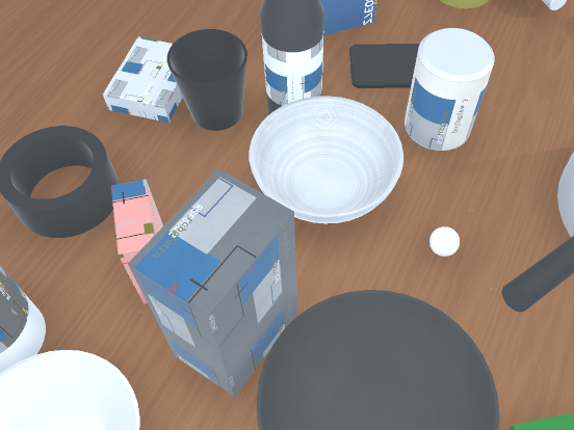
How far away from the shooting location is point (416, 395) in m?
0.515

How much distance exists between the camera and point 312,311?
1.700ft

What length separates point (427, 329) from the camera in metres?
0.523

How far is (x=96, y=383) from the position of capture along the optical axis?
52.3 cm

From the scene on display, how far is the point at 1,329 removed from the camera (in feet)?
1.623

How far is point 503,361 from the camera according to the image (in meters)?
0.532

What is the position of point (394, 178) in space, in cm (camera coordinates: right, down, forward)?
(10.4, -3.5, 59.0)

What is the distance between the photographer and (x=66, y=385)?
52.8 centimetres

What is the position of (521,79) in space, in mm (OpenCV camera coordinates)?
(278, -161, 719)

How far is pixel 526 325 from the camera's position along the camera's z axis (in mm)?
550

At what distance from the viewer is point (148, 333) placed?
1.832 ft
